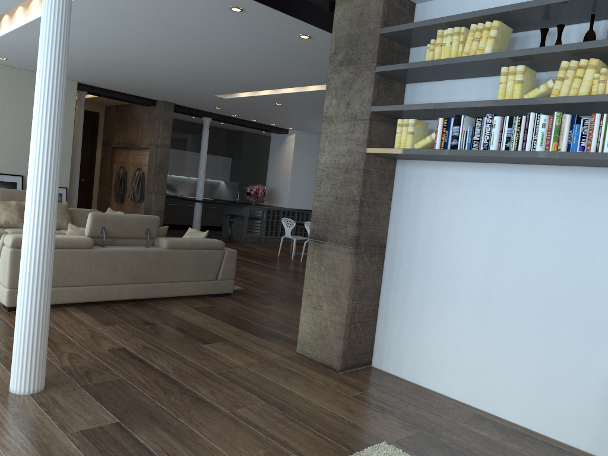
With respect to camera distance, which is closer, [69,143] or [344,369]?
[344,369]

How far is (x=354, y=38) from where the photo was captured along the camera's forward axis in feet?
13.7

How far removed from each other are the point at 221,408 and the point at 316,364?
122 cm

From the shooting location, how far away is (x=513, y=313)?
3.58 meters

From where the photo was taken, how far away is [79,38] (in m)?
6.63

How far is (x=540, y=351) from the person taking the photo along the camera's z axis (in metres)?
3.45

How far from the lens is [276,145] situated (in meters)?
14.4

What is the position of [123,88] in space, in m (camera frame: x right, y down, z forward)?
(-3.50, -2.69, 10.19)

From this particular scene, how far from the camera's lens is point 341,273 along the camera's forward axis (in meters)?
4.18

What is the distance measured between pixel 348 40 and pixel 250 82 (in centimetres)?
422

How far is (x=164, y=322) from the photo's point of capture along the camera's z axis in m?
5.06

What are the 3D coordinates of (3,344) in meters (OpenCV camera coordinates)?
(-2.27, 0.88, 3.97)

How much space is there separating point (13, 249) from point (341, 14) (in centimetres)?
356

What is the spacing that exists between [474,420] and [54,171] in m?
3.11

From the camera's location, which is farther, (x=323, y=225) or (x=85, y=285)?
(x=85, y=285)

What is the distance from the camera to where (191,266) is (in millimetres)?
6104

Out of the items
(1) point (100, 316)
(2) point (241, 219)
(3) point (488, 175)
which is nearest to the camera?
(3) point (488, 175)

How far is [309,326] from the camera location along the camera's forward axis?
442 centimetres

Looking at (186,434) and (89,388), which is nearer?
(186,434)

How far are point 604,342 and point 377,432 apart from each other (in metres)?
1.47

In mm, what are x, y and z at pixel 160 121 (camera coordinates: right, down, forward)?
(-3052, -2269, 11208)

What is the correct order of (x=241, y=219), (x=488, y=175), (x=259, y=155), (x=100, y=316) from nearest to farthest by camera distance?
(x=488, y=175) < (x=100, y=316) < (x=241, y=219) < (x=259, y=155)

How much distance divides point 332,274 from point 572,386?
184 centimetres
